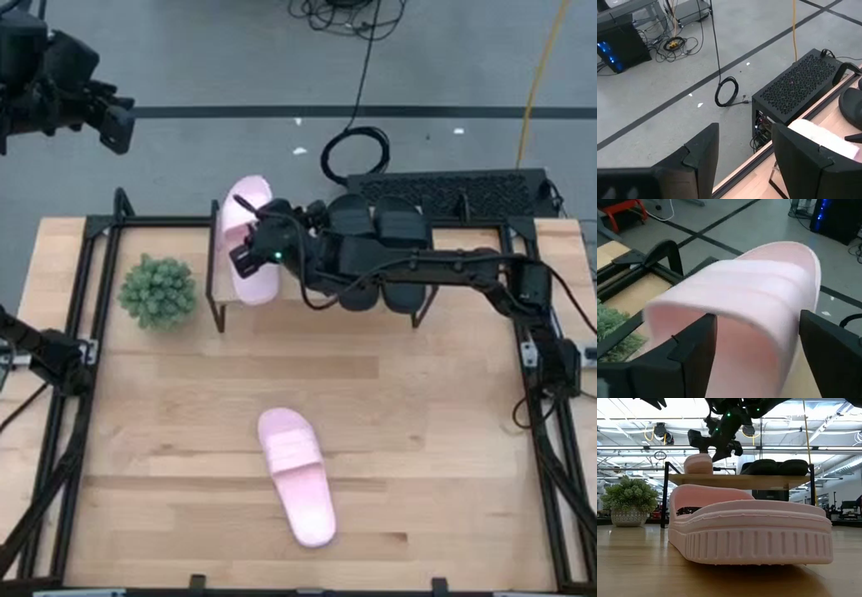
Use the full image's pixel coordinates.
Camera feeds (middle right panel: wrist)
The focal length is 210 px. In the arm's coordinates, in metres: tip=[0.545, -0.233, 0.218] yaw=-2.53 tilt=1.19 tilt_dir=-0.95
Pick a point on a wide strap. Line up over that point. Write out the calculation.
Wide strap: at (743, 296)
Going straight down, the gripper lands at: (757, 319)
Offset right in the image ≈ -0.007 m
Offset up in the image ≈ 0.005 m
Image right, in the arm's axes = (cos(yaw), sin(yaw)) = (cos(-2.53), sin(-2.53)) = (-0.819, -0.574)
Image up, in the arm's axes = (-sin(yaw), cos(yaw)) = (0.574, -0.819)
Move = offset right · image right + offset up · image up = -0.007 · (-0.819, -0.574) + 0.005 · (0.574, -0.819) = (0.009, 0.000) m
New position = tip + move = (0.545, -0.233) + (0.009, 0.000) = (0.554, -0.233) m
Distance to move = √(0.009² + 0.000²) = 0.009 m
Lined up before moving (within 0.02 m)? 0.009 < 0.02, so yes
